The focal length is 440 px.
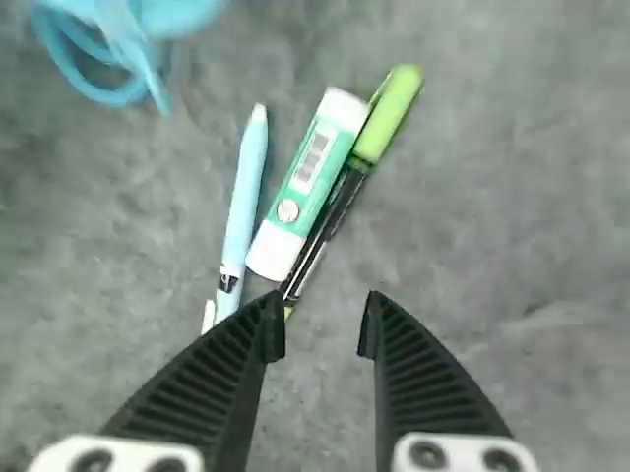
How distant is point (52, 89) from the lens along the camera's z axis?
18.3cm

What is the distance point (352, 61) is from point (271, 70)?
34 millimetres

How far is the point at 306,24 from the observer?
183 mm

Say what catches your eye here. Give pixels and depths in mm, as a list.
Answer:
- blue pen [238, 220]: 189 mm
- marker [342, 201]: 187 mm
- green pen [389, 108]: 182 mm

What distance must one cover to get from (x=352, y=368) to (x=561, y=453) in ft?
0.397

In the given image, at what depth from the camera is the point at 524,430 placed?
22.5 centimetres

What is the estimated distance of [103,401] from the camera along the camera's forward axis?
0.212 metres

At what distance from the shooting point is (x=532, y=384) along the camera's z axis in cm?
22.0

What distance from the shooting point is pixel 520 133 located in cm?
19.6

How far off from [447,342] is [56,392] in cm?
18.7

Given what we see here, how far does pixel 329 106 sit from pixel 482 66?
70 millimetres

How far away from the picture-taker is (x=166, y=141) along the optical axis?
0.619ft

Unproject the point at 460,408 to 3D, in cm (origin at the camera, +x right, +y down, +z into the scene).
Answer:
(2.7, 3.4, 8.8)

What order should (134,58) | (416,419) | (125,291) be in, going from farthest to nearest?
(125,291) → (134,58) → (416,419)

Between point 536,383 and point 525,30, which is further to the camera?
point 536,383

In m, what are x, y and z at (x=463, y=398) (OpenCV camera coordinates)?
(0.028, 0.033, 0.091)

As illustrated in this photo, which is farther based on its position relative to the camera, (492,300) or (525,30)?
(492,300)

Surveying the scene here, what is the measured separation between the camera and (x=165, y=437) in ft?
0.259
